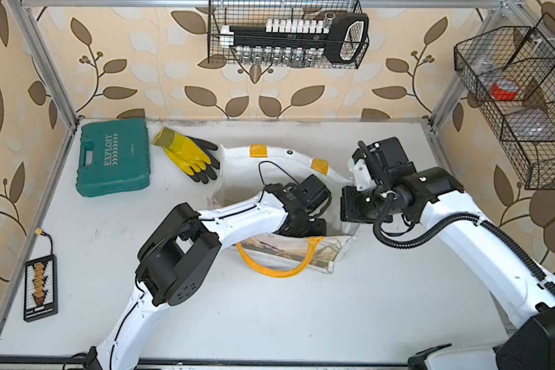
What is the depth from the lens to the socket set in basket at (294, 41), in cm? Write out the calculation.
Opposite edges: (294, 18), (294, 64)
Actual size ≈ 10.4 cm
Size in pixels = 64 - 18 = 46 px
Focal length ≈ 380 px
Distance = focal length × actual size / size in pixels = 380 × 10.4 / 46 = 85.9 cm
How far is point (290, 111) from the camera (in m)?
1.233
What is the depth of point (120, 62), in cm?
110.8
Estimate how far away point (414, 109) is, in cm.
122.8
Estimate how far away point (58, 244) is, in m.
0.967
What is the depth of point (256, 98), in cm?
120.2
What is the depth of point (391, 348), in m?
0.802
